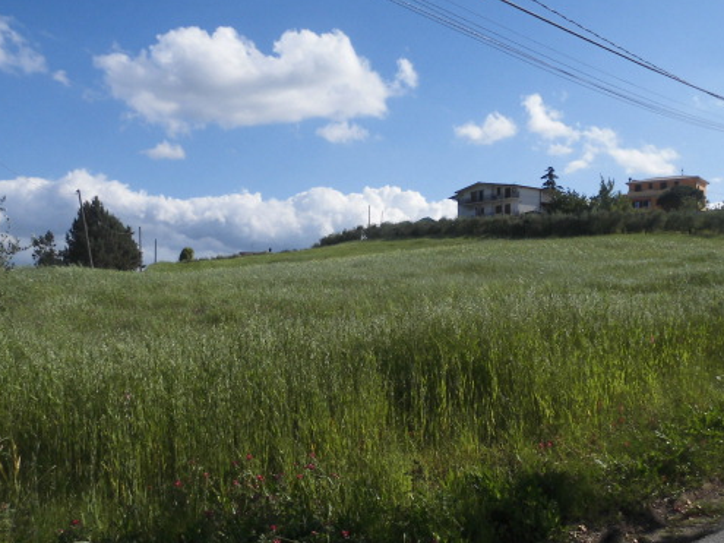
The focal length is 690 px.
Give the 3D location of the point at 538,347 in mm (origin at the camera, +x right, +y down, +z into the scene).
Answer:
(2036, 878, 7952)

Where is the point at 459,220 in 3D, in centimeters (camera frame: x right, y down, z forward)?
(980, -509, 6954)

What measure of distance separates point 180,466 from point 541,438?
3.10 m

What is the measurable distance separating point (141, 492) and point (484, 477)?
2371 mm

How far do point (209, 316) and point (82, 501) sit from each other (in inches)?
424

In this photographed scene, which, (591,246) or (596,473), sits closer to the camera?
(596,473)

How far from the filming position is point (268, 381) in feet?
20.8

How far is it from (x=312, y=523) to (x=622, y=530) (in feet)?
6.94

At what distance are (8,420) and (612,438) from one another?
5102mm

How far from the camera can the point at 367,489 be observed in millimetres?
4439

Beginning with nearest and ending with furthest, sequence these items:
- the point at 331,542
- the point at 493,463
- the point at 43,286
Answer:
the point at 331,542
the point at 493,463
the point at 43,286

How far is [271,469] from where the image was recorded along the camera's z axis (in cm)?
520

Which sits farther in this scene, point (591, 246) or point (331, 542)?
point (591, 246)

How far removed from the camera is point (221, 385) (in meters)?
6.17

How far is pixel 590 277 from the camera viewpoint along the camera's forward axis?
24944 millimetres

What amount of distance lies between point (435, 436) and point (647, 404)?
2.24 meters

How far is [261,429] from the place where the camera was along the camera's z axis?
557cm

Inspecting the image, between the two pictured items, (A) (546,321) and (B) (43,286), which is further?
(B) (43,286)

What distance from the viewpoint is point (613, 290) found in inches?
802

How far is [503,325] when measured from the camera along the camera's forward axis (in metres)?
9.03

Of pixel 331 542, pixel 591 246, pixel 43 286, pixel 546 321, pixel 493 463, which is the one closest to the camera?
pixel 331 542

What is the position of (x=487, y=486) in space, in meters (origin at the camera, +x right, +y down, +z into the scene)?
(0.85, 1.45, 4.62)

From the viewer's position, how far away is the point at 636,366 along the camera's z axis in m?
8.04
